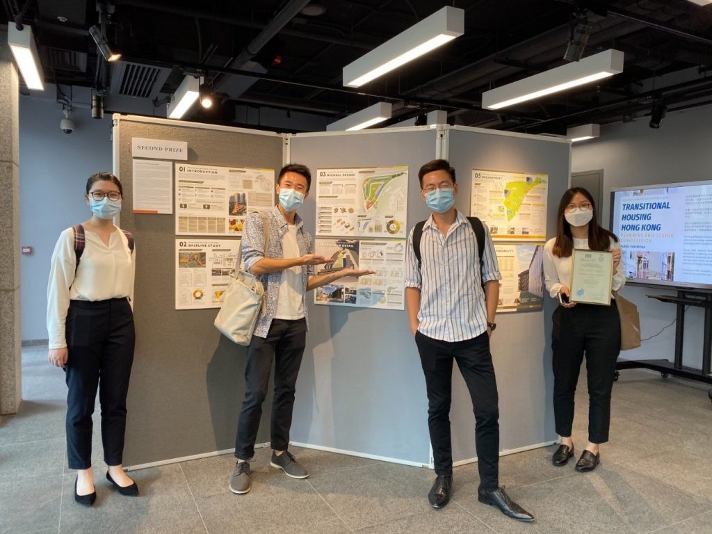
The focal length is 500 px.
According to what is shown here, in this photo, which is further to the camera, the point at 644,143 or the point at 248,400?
the point at 644,143

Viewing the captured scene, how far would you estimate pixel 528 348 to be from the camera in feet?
10.8

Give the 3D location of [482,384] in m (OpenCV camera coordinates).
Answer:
(0.63, 0.59, 2.53)

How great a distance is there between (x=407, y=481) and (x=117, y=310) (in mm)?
1851

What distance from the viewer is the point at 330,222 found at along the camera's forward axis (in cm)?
317

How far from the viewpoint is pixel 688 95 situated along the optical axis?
512 centimetres

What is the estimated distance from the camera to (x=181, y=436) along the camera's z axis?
10.0 feet

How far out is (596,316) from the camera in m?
2.99

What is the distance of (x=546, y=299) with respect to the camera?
3334 millimetres

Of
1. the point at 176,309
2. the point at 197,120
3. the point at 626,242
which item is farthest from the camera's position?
the point at 197,120

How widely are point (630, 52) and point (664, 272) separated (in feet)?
7.44

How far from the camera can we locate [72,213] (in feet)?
21.7

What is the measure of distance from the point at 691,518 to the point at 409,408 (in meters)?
1.53

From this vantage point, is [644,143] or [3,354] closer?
[3,354]

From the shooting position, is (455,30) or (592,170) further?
(592,170)

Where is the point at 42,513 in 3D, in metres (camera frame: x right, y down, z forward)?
(-1.54, 1.21, 2.48)

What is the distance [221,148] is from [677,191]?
4612 millimetres

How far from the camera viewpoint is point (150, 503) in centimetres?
259

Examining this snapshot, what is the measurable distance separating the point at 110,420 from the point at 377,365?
5.00ft

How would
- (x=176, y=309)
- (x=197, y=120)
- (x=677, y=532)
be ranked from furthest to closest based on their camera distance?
(x=197, y=120) > (x=176, y=309) > (x=677, y=532)

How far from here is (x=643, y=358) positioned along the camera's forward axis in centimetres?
611

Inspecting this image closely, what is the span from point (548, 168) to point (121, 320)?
2.73 metres

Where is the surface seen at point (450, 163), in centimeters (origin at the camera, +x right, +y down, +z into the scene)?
(56, -61, 300)
